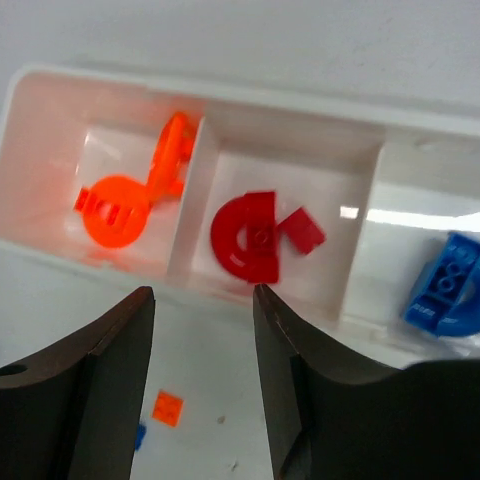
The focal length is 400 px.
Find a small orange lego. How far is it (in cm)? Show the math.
Position in the image: (167, 410)
Opposite edges: (163, 422), (172, 395)
Size in pixels = √((172 − 163)² + (422 − 395)²) = 28 px
True size ≈ 1.7 cm
Distance from the camera = focal length × true size / size in pixels = 400 × 1.7 / 28 = 24.3 cm
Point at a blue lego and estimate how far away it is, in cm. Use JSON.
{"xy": [460, 294], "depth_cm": 17.8}
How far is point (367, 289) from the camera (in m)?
0.21
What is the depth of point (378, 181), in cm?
21.0
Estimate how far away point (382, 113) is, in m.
0.16
